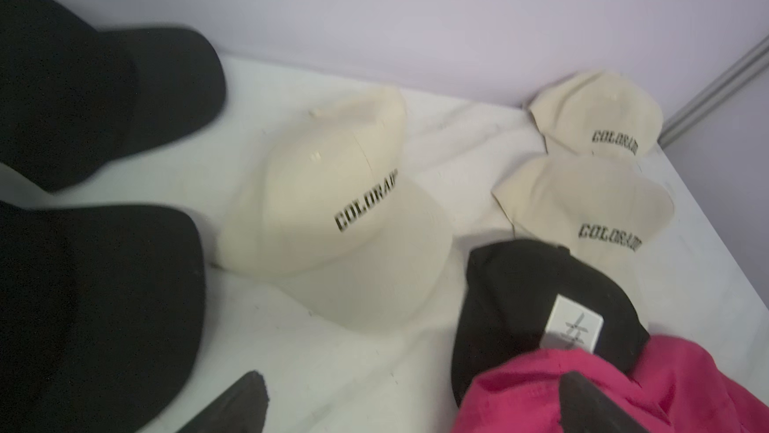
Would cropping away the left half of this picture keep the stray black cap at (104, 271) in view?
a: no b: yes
a

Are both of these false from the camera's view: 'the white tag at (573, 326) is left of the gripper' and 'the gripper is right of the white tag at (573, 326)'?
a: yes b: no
a

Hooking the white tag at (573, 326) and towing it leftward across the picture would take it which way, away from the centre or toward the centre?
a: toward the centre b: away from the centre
a

